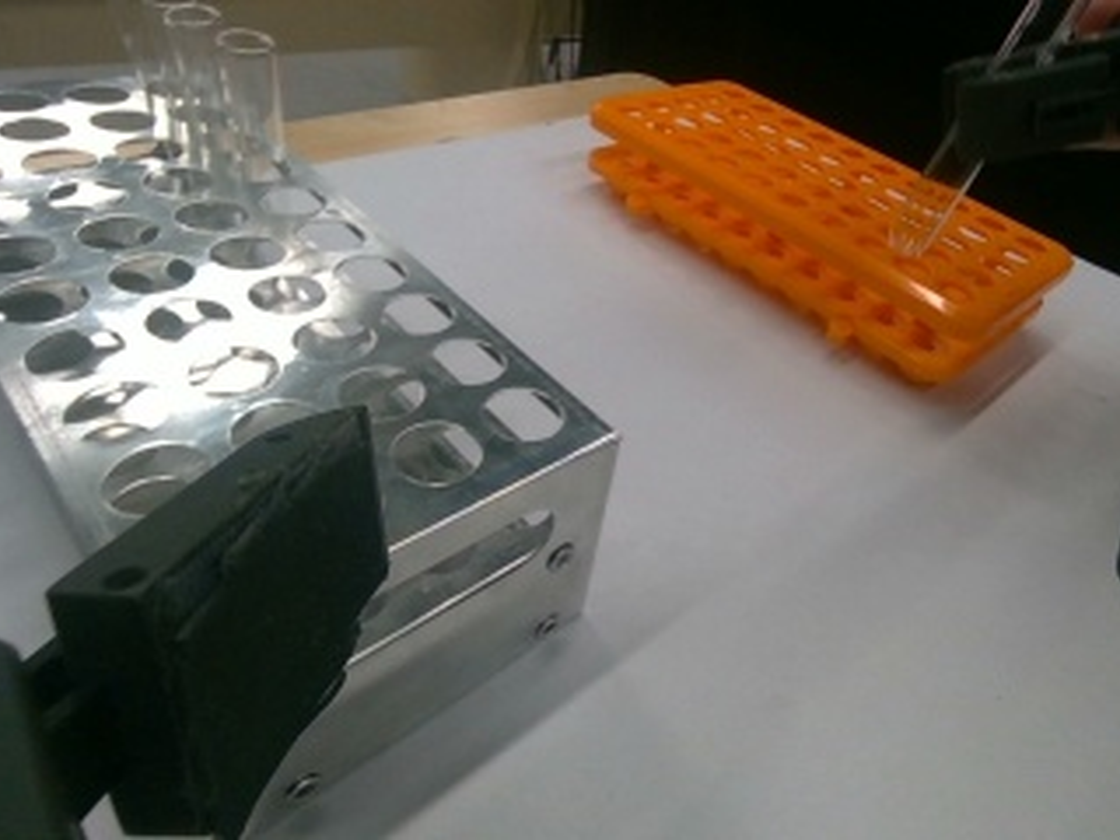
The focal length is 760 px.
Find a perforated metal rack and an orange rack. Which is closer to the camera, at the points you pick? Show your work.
Perforated metal rack: pixel (190, 306), depth ≈ 18.5 cm
Orange rack: pixel (782, 197), depth ≈ 36.7 cm
Compare the depths: 18.5 < 36.7
Closer to the camera: perforated metal rack
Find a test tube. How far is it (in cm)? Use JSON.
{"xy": [246, 47], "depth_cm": 22.8}
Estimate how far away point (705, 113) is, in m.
0.43
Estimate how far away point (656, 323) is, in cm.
35.0
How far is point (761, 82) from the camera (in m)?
1.35
